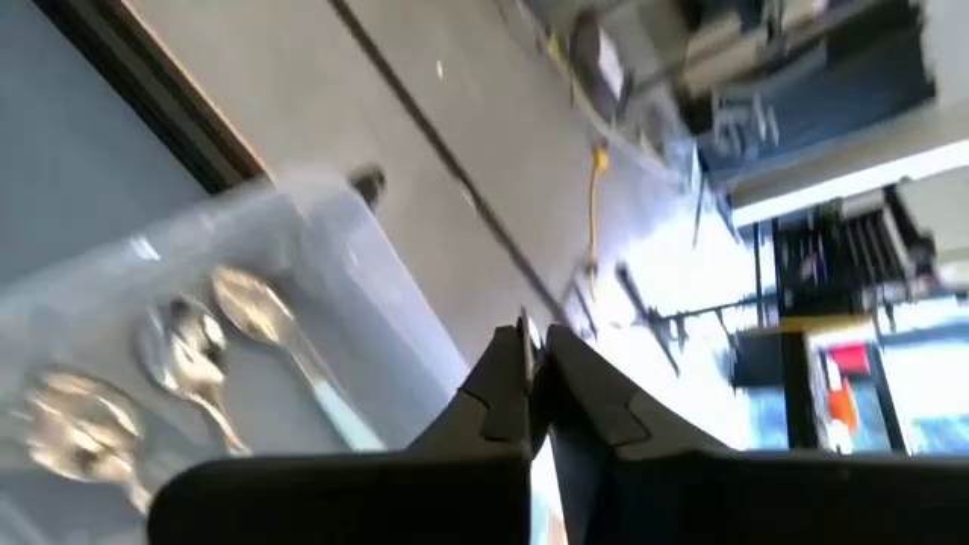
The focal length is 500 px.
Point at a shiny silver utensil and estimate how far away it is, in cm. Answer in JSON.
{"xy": [253, 308], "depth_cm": 23.6}
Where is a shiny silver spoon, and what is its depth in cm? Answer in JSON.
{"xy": [85, 429], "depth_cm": 17.8}
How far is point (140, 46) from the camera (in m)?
0.216
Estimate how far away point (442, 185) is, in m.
1.698
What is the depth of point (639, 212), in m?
2.942
